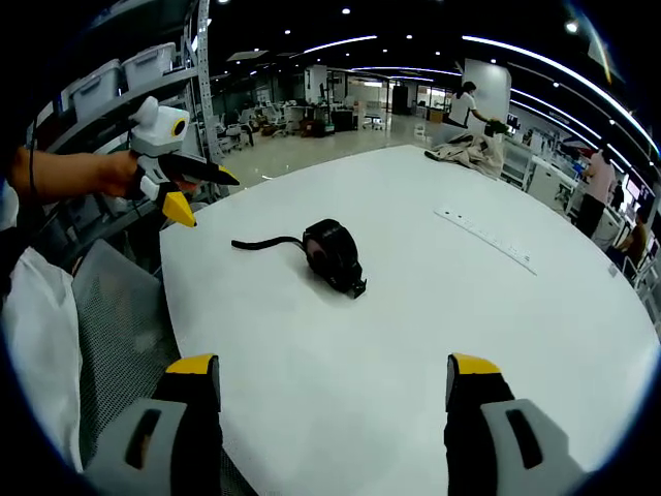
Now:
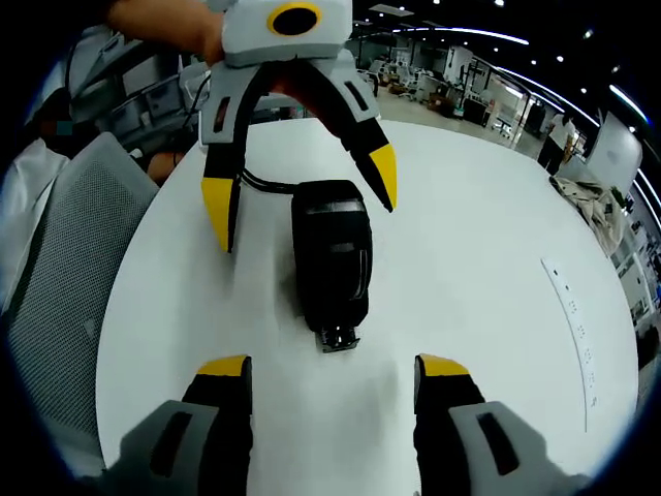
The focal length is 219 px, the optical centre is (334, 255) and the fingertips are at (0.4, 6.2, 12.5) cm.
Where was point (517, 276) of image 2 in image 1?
[422, 228]
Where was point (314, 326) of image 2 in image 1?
[343, 290]
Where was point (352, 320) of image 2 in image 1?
[359, 276]
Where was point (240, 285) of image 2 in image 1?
[281, 299]
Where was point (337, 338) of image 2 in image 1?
[356, 287]
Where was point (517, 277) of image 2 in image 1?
[422, 229]
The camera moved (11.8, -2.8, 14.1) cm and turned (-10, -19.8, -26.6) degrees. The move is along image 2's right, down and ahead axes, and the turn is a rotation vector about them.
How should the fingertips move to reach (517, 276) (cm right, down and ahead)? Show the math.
Same point in image 1: (422, 228)
Lens distortion: too large to triangulate
Depth ≈ 19.6 cm
Right of the camera ≈ 22.4 cm
Down from the camera ≈ 2.5 cm
Offset = (right, down, depth) - fingertips = (22.4, 2.5, 19.6) - (0.4, 6.2, 12.5) = (22.0, -3.7, 7.1) cm
Between the fingers? no
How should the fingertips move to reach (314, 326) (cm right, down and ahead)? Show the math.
Same point in image 1: (343, 290)
Lens distortion: small
With the camera's turn undone = (343, 290) rotated by (10, 19.8, 26.6) degrees = (411, 272)
Disparity in x = 411 - 314 = 97 px
Pixels from centre = 411 - 334 = 77 px
Depth = (focal length × move right - pixels from centre × move ahead) / disparity = (219 × 11.8 - 77 × 14.1) / 97 = (2584.2 - 1085.7) / 97 = 1498.5 / 97 = 15.4 cm
Right of the camera ≈ -1.4 cm
Down from the camera ≈ 5.2 cm
Offset = (right, down, depth) - fingertips = (-1.4, 5.2, 15.4) - (0.4, 6.2, 12.5) = (-1.8, -1.0, 2.9) cm
Between the fingers? no
